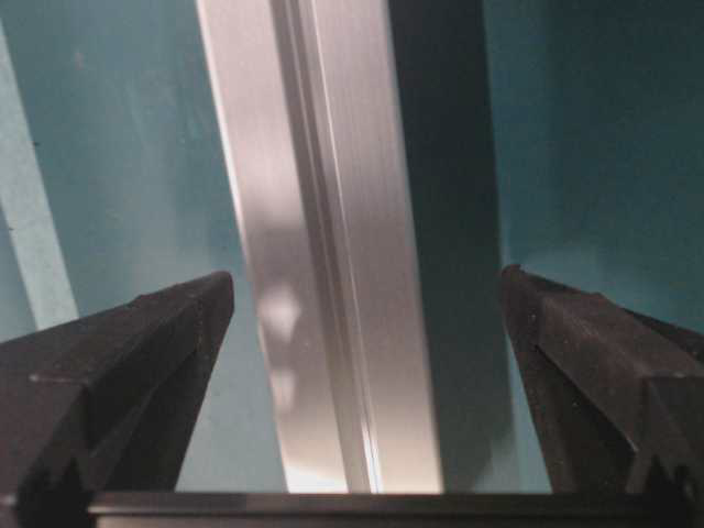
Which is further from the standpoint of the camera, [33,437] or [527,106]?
[527,106]

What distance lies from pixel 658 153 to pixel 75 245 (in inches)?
5.66

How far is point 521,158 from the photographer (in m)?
0.17

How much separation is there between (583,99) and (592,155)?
13 mm

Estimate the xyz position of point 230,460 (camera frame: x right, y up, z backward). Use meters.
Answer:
(-0.032, -0.051, -0.198)

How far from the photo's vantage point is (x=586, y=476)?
120 millimetres

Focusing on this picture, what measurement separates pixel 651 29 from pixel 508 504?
12.5 centimetres

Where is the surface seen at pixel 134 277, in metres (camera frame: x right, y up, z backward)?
(-0.054, -0.001, -0.182)

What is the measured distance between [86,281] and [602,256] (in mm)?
130

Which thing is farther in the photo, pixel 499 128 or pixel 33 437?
pixel 499 128

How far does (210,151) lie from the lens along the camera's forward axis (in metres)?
0.17

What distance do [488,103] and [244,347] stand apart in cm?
8.6

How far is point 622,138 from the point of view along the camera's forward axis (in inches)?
6.58

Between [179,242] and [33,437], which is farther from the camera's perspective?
[179,242]

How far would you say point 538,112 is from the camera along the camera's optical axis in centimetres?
16.6

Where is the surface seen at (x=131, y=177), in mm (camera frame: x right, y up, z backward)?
(-53, 24, -174)

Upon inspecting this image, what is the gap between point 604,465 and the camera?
0.385ft

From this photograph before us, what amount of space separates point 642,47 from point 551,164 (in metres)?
0.03

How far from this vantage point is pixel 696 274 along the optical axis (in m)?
0.18

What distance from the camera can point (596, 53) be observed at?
16.2cm

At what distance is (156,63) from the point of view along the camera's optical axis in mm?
165
